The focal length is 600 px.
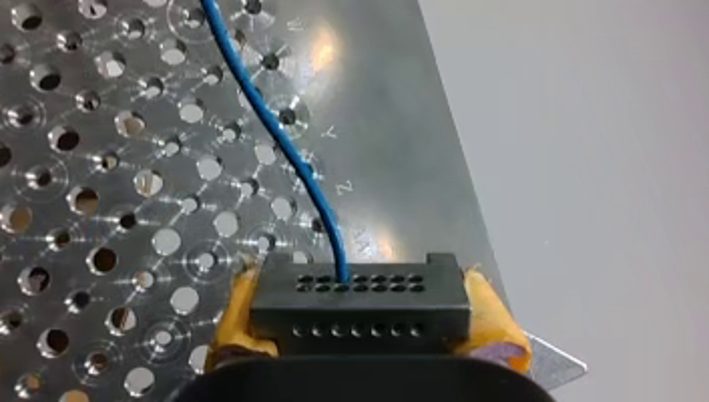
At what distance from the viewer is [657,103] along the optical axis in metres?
1.019

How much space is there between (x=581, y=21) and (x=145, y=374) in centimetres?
97.7

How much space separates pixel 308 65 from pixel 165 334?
10.3cm

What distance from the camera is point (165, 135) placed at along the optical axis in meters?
0.198

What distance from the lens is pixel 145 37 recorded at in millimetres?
200

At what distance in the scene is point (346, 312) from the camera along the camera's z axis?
0.351 feet

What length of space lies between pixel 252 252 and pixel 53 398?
74mm

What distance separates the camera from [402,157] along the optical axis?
0.725 ft

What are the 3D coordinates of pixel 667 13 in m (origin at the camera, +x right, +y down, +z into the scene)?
(0.536, -0.321, 1.048)

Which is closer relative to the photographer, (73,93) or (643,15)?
(73,93)

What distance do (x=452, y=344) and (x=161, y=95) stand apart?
0.136 m

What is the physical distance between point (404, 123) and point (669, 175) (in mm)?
934

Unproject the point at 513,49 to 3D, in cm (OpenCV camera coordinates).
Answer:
(24.7, -23.6, 95.0)

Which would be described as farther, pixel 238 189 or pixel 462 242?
pixel 462 242

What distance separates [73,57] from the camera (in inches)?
7.59

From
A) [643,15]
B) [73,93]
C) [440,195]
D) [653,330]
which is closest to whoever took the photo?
[73,93]

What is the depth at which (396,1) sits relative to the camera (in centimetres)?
22.6

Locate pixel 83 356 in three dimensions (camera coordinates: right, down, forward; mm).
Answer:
(-83, 48, 185)

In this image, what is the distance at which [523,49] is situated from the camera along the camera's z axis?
95.5 cm

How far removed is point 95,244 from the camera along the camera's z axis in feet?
0.622

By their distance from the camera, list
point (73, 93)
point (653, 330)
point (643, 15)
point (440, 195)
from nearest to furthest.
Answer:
1. point (73, 93)
2. point (440, 195)
3. point (653, 330)
4. point (643, 15)

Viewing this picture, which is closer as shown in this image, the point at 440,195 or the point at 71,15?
the point at 71,15

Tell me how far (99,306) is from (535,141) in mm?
845
